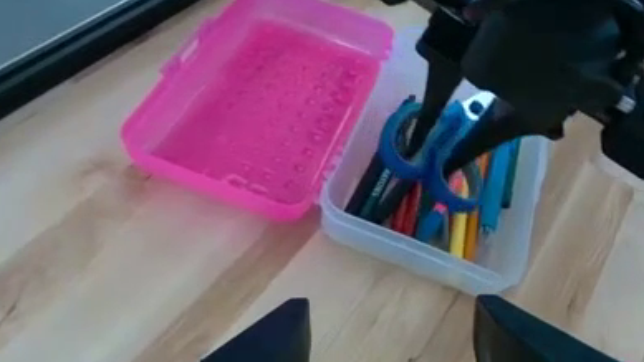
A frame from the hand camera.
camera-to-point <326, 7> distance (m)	0.470
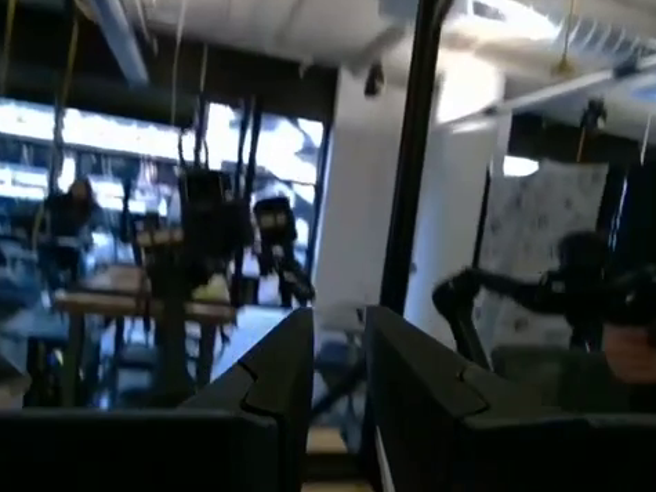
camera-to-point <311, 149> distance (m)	4.523
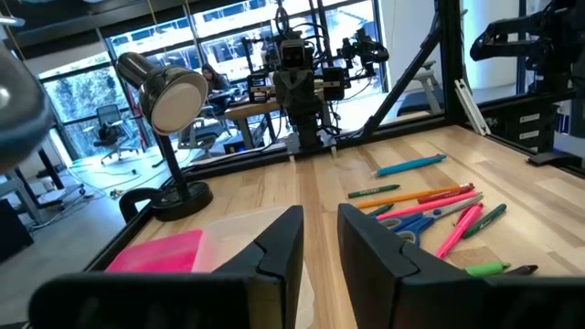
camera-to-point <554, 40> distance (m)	0.636
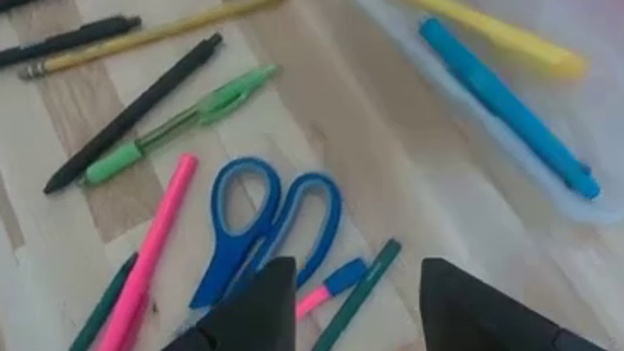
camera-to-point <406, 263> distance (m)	0.296
